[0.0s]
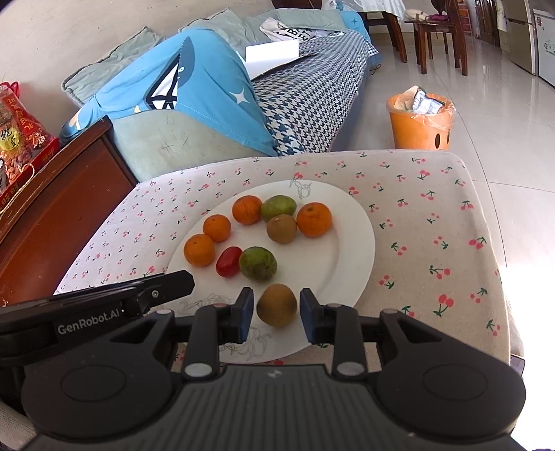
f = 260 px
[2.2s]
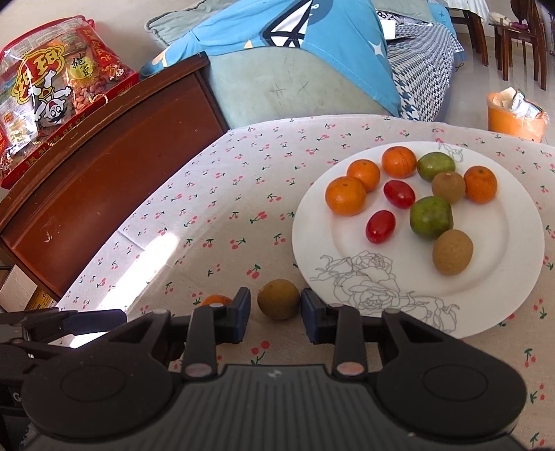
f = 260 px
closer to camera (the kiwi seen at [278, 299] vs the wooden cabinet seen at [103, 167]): The kiwi
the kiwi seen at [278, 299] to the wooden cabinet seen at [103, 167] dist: 35 centimeters
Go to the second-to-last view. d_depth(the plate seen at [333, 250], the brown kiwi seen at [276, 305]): 8 centimeters
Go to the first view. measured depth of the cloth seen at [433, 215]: 21 centimeters
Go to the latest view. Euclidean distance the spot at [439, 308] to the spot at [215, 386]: 13 centimeters
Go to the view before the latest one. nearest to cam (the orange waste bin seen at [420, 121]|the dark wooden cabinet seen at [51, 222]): The dark wooden cabinet
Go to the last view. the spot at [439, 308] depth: 12 centimeters
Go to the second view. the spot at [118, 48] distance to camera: 54 centimeters
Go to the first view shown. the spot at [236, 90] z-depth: 32 centimeters
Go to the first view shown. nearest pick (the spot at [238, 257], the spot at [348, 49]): The spot at [238, 257]
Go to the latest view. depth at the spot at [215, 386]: 5 centimeters
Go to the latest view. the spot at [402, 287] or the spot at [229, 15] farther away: The spot at [229, 15]
